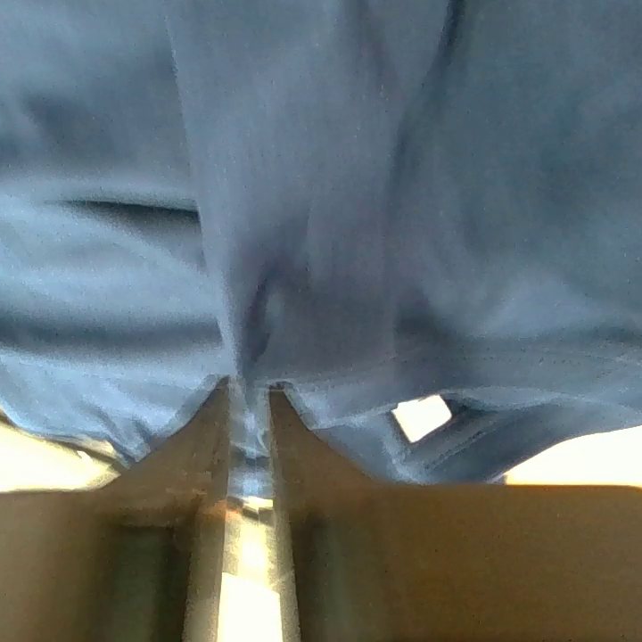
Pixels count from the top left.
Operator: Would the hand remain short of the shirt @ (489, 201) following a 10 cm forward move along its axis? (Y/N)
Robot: N
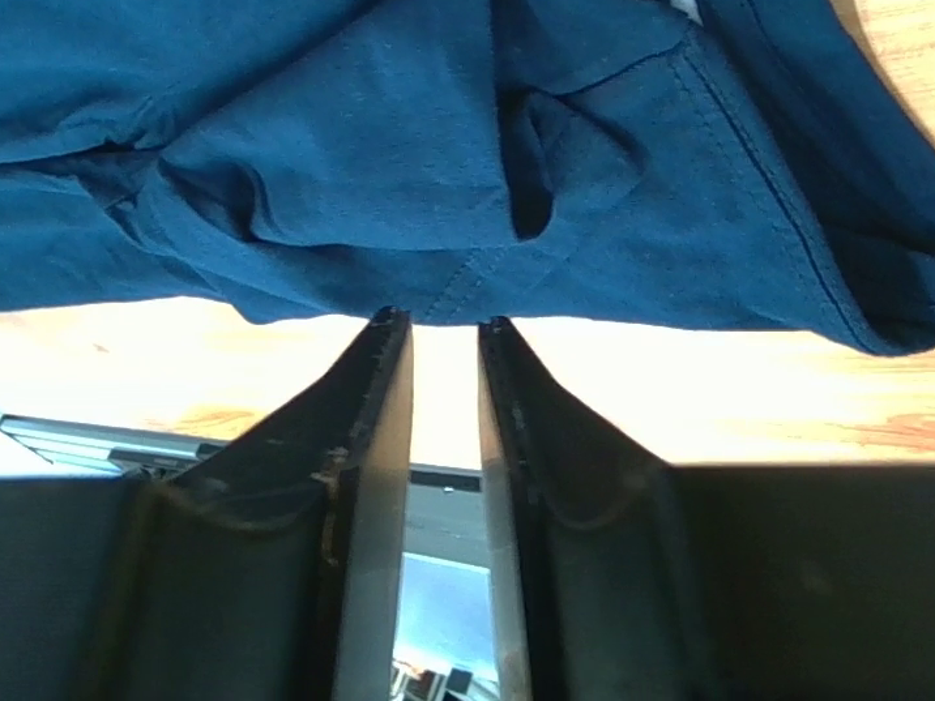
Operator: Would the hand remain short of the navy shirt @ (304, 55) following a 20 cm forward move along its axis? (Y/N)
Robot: N
